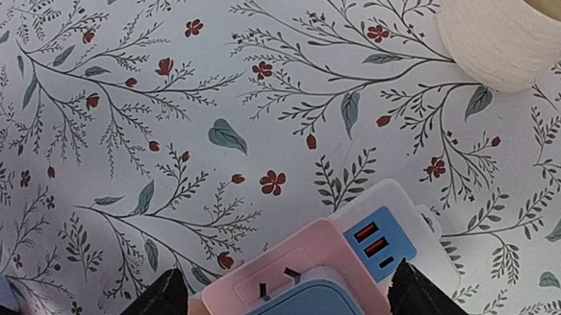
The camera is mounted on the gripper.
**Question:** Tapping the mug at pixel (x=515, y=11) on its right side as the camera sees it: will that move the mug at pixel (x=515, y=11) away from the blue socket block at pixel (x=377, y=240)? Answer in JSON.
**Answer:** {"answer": "no"}

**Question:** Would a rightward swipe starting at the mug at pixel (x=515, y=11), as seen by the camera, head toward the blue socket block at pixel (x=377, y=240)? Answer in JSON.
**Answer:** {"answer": "no"}

